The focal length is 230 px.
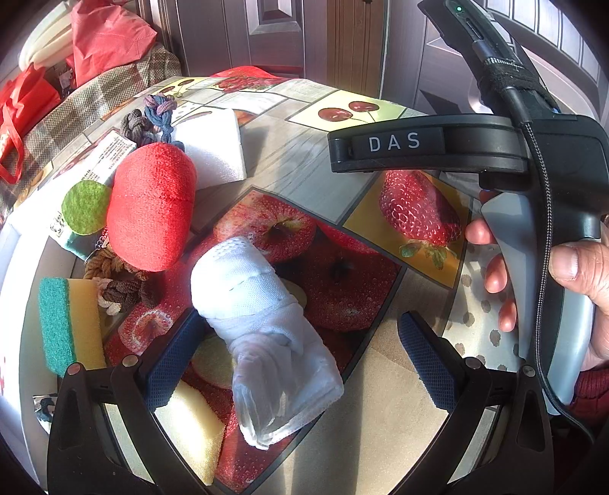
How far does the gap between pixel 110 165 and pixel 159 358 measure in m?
0.105

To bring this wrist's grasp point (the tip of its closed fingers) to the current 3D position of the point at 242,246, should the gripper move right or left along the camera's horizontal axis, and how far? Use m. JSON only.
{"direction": "left", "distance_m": 0.026}

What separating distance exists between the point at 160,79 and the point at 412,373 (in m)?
0.821

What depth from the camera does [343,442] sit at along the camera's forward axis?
0.078 m

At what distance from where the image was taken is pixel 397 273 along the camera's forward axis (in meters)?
0.126

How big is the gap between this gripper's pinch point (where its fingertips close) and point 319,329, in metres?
0.023

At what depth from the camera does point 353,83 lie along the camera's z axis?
1.193ft

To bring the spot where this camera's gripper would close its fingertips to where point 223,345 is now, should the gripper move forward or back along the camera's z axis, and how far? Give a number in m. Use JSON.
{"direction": "back", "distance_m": 0.026}

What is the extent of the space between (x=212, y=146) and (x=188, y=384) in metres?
0.144

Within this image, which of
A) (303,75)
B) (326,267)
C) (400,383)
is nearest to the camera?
(400,383)

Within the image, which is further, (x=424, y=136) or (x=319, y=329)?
(x=319, y=329)

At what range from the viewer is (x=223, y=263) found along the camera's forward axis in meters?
0.095

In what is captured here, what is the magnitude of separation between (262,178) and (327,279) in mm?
97

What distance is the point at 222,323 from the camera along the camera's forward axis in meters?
0.093

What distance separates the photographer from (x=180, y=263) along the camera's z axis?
0.132 metres

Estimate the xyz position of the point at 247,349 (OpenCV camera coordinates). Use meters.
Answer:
(-0.020, 0.037, 0.080)

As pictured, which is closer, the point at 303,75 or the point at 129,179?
the point at 129,179

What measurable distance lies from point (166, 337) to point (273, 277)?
2.07 inches

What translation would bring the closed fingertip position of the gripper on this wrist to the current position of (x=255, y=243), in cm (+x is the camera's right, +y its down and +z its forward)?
(-2.7, -3.8, 0.8)

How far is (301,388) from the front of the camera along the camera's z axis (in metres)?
0.077

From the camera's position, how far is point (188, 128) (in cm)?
13.0

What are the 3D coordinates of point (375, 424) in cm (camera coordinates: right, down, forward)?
(3.4, 8.0, 8.2)

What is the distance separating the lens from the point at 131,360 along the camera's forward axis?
0.061m

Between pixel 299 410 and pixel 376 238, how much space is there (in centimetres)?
10.5

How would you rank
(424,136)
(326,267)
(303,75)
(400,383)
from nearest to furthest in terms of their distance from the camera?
(424,136) → (400,383) → (326,267) → (303,75)

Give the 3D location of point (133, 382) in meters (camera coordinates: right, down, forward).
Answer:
(-0.053, 0.041, 0.051)

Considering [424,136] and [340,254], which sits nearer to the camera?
[424,136]
